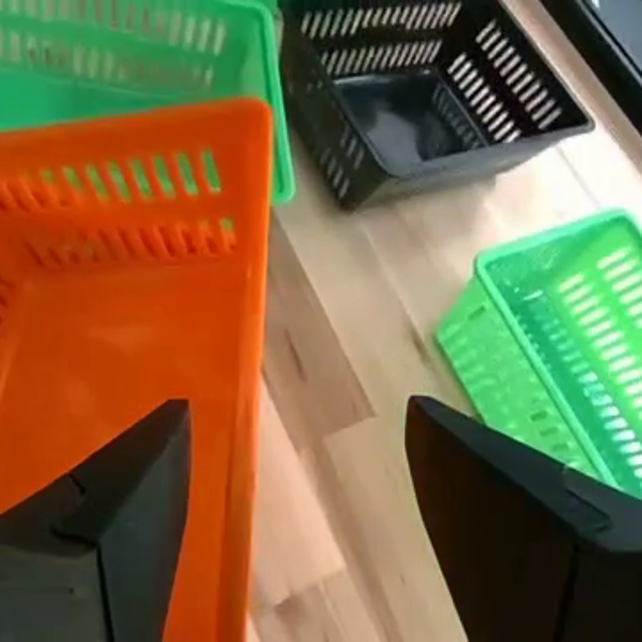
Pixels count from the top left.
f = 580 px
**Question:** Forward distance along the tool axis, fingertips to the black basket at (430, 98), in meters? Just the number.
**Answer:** 0.293

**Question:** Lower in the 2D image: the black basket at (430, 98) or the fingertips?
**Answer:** the fingertips

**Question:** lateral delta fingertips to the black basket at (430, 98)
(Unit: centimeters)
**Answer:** 10.1 right

